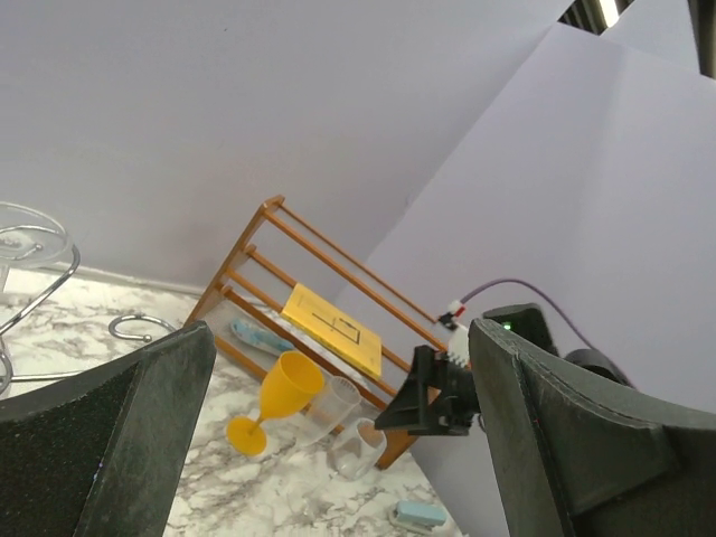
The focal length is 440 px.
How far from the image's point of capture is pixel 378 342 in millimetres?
906

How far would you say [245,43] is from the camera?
0.69 metres

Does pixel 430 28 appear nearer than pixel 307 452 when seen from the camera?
No

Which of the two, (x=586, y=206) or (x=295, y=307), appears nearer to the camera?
(x=295, y=307)

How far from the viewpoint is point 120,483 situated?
0.299 ft

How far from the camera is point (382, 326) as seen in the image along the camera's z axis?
1.18 m

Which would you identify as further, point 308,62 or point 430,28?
point 430,28

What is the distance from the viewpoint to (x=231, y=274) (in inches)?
31.06

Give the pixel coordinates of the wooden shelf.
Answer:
[336, 251]

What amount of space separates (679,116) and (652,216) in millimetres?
185

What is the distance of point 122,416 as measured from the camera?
92 mm

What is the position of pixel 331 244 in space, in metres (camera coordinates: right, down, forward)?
(-0.058, -0.057, 0.839)

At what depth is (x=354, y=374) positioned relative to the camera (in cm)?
107.1

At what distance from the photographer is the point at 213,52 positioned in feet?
2.23

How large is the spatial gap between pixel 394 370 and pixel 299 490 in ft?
1.10

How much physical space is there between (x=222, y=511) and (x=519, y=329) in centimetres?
46.7

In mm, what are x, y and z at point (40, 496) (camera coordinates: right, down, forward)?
(-51, 35, 69)

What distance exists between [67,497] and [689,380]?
890 millimetres
